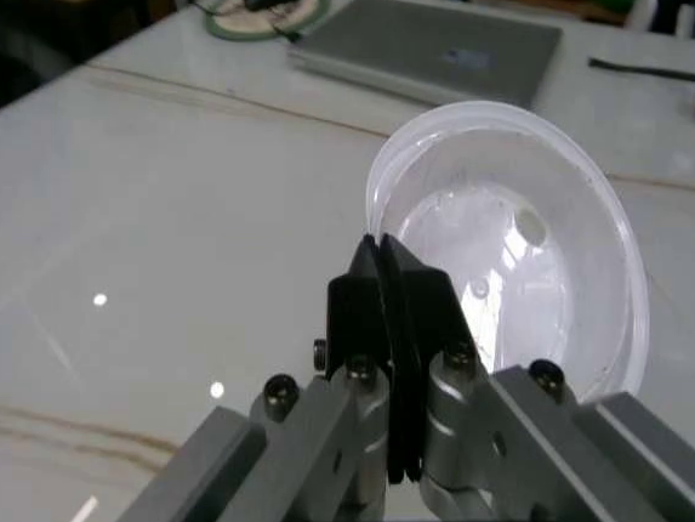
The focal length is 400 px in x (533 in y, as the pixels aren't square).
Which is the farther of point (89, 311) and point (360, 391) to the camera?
point (89, 311)

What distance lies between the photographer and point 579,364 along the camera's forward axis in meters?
0.160

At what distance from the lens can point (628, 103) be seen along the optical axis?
40.9cm

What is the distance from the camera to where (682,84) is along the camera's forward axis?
422 mm

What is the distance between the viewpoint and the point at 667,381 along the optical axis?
234 millimetres

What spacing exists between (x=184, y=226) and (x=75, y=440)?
0.504ft

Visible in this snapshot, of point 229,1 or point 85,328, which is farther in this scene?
point 229,1

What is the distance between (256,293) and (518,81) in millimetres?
323

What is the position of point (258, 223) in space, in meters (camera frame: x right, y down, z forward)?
(-0.078, -0.024, 0.339)

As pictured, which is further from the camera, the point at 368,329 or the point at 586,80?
the point at 586,80

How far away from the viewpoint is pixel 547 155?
6.80 inches

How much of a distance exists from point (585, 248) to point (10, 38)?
1.961 metres

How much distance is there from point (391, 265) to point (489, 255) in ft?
0.232

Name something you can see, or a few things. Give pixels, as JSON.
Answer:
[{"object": "clear plastic lid", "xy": [524, 249]}]

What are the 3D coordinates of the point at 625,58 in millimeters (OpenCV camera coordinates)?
(327, -179, 462)

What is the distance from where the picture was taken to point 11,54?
1443 mm

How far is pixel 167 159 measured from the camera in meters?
0.406

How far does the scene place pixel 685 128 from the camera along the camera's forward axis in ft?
1.240
